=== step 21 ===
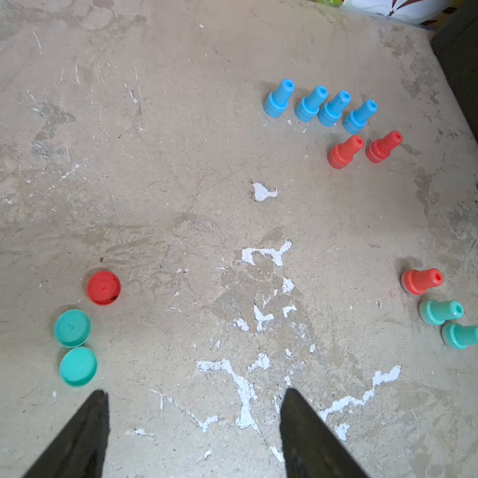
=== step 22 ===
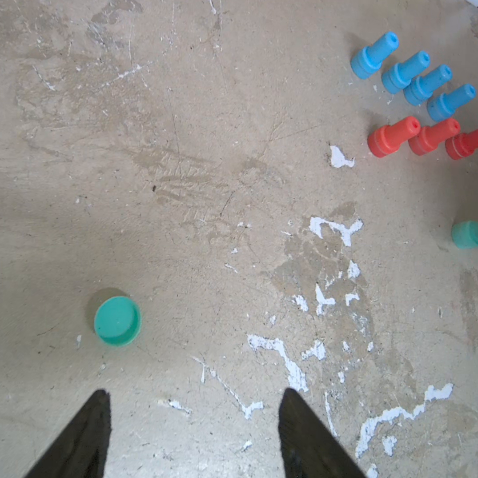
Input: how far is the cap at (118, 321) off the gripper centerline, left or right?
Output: left 4.7 centimetres
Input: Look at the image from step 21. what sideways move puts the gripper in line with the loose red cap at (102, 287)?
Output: left 7.8 centimetres
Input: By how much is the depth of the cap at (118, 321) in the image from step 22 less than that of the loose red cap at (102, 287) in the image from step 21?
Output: 7.1 centimetres
